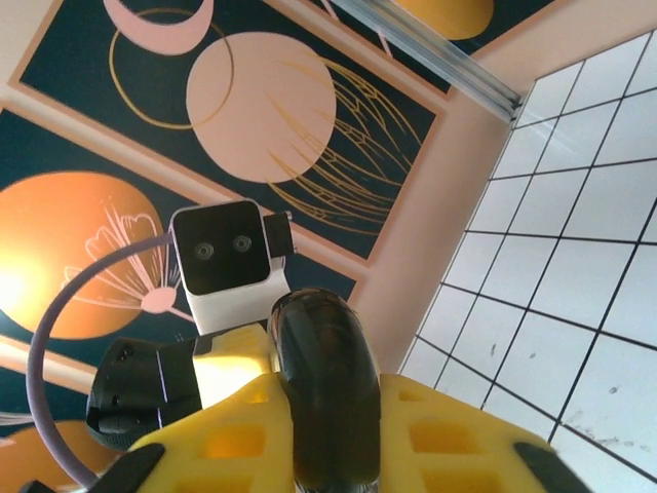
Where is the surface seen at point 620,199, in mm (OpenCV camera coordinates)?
(331, -58, 454)

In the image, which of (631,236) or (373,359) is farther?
(631,236)

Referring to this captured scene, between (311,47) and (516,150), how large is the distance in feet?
1.283

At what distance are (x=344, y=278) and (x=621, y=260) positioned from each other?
0.426 m

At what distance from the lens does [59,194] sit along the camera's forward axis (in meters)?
0.614

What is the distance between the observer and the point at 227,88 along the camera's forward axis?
66.8cm

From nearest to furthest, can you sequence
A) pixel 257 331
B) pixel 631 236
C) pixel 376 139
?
pixel 257 331
pixel 631 236
pixel 376 139

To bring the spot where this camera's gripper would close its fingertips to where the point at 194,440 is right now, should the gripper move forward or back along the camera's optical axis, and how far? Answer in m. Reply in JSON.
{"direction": "back", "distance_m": 0.028}

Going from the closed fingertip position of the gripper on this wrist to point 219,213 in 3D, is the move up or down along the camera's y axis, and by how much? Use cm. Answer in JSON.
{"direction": "up", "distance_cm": 5.2}

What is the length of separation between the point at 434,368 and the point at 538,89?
50.5 centimetres

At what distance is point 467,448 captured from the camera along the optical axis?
0.066m

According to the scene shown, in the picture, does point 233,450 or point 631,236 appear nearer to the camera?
point 233,450

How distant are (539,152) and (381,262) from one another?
1.036 feet

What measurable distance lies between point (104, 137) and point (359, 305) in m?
0.508

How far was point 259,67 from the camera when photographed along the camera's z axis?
67.9 centimetres

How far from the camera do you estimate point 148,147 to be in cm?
64.3

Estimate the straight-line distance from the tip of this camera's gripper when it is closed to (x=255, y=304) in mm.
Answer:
114

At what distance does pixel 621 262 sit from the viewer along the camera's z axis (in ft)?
1.378

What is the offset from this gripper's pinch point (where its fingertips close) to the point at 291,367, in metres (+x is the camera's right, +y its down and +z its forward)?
(-0.010, -0.011, -0.011)

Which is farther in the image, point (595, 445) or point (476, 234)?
point (476, 234)

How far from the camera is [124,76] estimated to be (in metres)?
0.628

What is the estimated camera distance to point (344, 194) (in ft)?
2.405

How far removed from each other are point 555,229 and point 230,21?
59.1 centimetres

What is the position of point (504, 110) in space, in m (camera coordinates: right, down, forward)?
(0.347, -0.276, 0.793)

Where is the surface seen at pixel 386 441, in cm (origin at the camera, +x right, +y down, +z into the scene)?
(0.9, 3.0, 6.3)

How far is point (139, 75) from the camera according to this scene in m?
0.633

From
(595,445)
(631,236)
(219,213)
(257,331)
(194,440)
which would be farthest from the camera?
(631,236)
